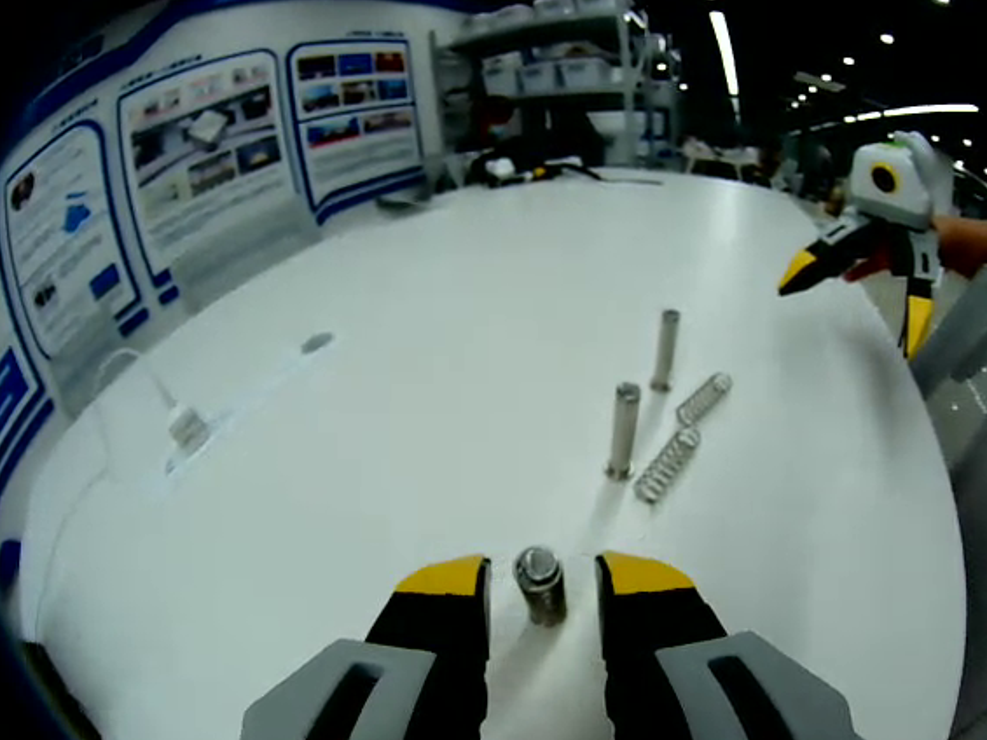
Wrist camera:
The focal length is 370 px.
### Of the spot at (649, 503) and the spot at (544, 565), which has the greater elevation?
spot at (544, 565)

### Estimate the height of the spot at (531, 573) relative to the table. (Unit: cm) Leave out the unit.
5.6

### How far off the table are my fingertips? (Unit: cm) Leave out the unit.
4.6

